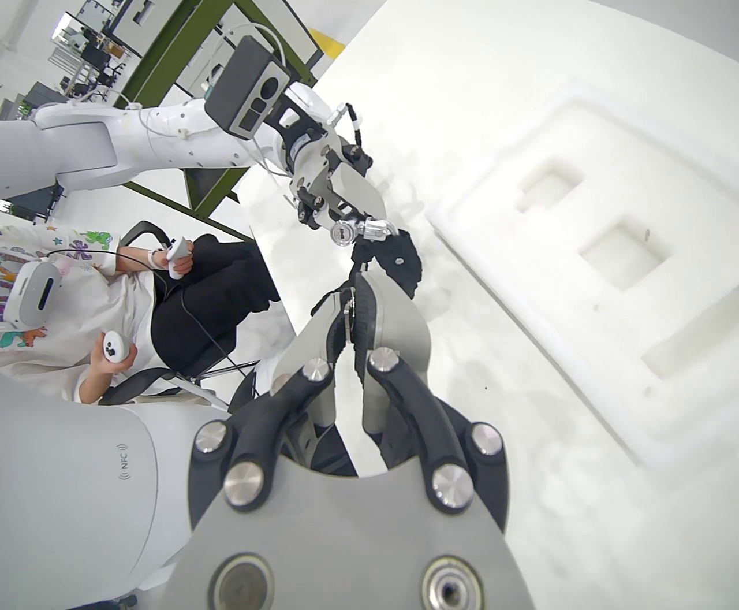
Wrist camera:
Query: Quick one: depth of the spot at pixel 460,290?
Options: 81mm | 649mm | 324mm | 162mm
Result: 324mm
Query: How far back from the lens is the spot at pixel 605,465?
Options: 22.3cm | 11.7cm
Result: 22.3cm
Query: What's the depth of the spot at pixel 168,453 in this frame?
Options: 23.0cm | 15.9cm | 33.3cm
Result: 33.3cm
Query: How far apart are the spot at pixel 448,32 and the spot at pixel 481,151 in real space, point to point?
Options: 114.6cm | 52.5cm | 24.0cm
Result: 24.0cm
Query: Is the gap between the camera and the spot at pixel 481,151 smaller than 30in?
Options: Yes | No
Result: Yes
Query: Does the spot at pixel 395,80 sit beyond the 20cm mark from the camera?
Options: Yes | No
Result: Yes
